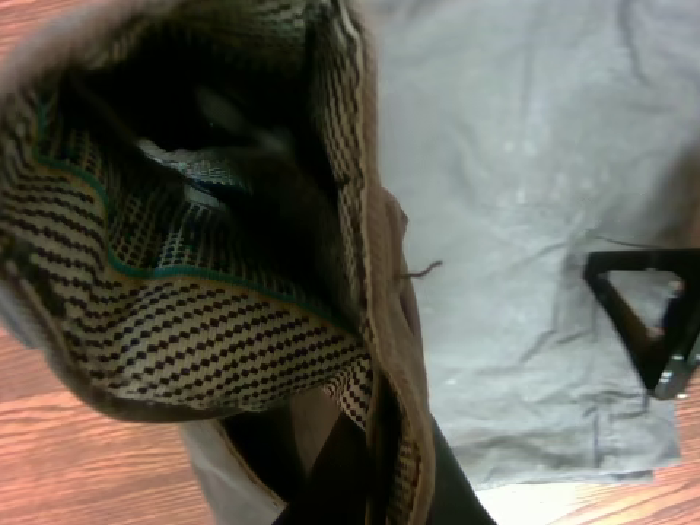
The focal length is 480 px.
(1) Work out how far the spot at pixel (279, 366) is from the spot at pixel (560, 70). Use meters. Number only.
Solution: 0.243
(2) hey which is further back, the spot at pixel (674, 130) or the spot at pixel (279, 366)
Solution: spot at pixel (674, 130)
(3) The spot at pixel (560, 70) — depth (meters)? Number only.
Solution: 0.255
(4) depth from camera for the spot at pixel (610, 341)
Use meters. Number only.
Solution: 0.286
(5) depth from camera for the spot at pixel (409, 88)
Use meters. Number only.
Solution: 0.261
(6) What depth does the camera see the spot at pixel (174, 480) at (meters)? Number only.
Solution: 0.317
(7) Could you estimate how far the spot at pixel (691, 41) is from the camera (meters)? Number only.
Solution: 0.249
